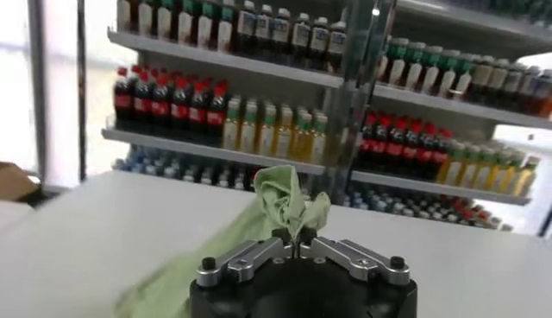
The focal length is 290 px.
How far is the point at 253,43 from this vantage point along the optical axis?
1096mm

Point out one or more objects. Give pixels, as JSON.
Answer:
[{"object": "green shirt", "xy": [285, 203]}]

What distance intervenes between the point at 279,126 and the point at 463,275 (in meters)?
0.814

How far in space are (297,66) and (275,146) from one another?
0.329 m

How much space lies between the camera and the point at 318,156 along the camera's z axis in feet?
3.894

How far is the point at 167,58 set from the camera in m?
1.339

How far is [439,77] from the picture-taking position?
1.175m

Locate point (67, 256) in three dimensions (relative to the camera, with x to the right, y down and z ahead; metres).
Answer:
(-0.268, 0.119, 0.362)

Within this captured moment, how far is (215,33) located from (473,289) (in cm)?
108.0

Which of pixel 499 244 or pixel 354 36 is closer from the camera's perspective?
pixel 499 244

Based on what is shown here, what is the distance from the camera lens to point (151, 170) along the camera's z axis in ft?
3.848

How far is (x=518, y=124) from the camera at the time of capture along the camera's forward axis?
121.6 centimetres

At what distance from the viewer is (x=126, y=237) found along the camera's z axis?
1.374 feet

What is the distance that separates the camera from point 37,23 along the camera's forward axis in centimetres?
152.0

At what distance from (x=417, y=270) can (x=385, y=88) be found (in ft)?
2.676

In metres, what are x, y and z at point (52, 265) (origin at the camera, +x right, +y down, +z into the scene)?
(-0.273, 0.124, 0.343)

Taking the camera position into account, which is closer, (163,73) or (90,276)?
(90,276)
